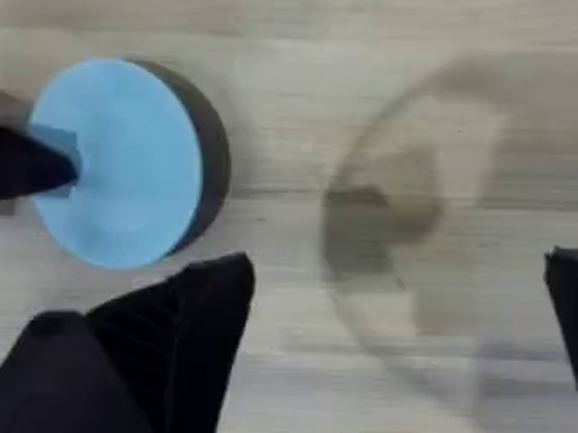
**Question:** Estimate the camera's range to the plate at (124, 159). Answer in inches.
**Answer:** ~14.7 in

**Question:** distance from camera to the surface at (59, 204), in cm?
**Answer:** ~38.6 cm

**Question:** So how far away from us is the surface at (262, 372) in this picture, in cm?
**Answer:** ~39.2 cm

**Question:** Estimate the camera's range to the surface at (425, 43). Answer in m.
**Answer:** ~0.348 m

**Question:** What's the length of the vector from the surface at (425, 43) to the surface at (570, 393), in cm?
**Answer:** ~21.8 cm

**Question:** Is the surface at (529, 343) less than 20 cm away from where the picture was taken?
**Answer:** no

